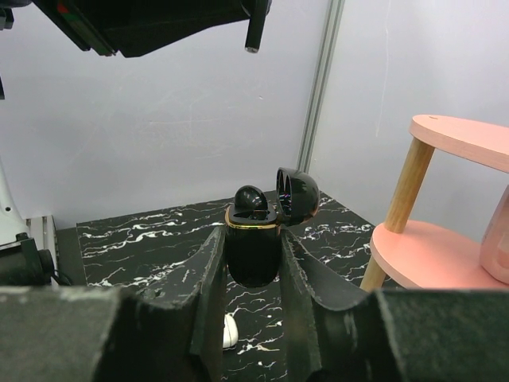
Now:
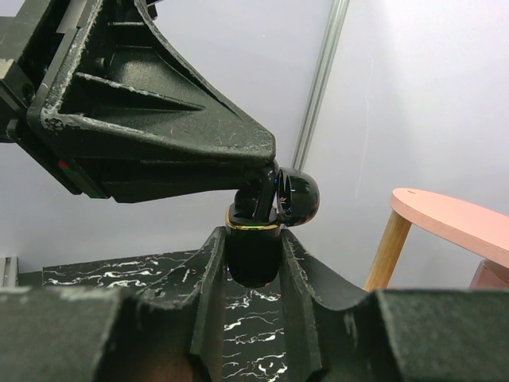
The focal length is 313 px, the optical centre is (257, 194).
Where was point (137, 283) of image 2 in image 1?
[164, 233]
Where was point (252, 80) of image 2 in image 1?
hidden
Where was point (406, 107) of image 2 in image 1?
[430, 30]
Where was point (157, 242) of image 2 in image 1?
[180, 195]
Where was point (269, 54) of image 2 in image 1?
out of view
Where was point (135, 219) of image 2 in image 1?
[156, 173]
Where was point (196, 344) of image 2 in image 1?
on the gripper
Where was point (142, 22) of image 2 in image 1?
moved
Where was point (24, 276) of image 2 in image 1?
[61, 233]
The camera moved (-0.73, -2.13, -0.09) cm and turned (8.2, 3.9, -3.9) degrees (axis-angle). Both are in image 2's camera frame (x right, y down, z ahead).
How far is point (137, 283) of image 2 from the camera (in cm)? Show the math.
Match in image 1: (164, 233)
Lens distortion: small
Without the rotation = (164, 233) rotated by (-8.2, -3.9, 3.9) degrees = (133, 274)
Shift in y = 274 - 283 = -9 px, too small to triangulate
Estimated depth ≈ 67.4 cm
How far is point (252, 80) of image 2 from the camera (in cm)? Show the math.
Match in image 1: hidden, so can't triangulate
Estimated depth ≈ 82.1 cm
